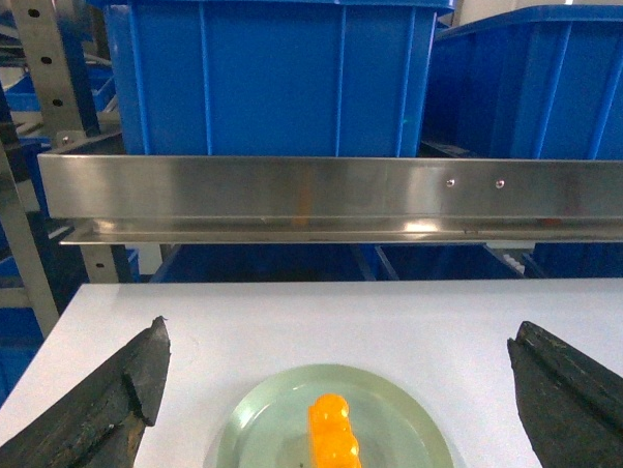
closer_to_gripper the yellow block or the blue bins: The yellow block.
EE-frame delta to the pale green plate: 4.1 cm left, then 24.3 cm down, then 14.6 cm forward.
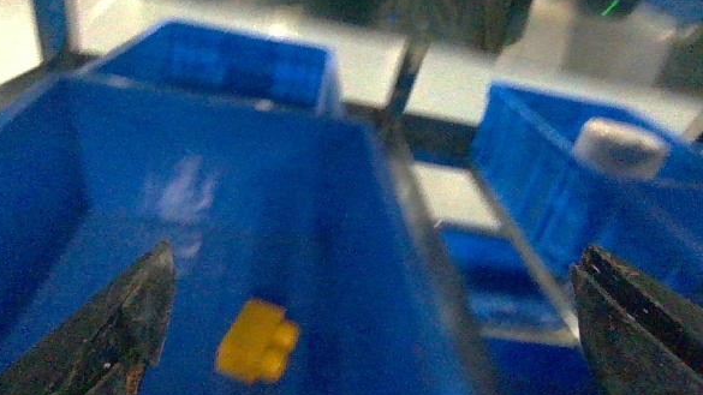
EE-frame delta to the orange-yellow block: 7.1 cm left, then 29.0 cm down, then 21.6 cm forward.
